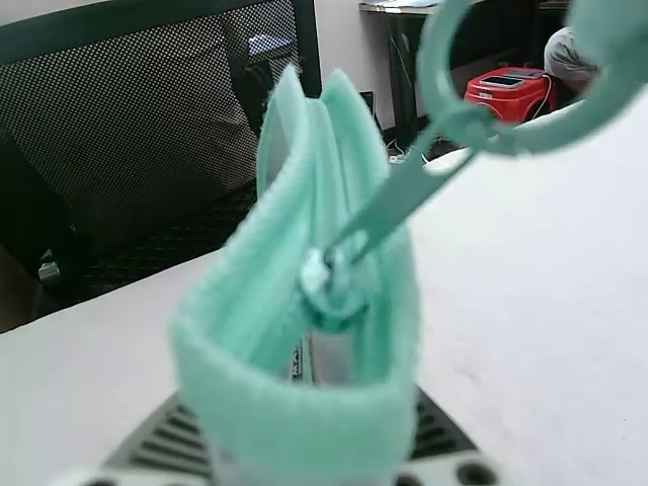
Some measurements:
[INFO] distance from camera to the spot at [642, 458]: 205 mm.
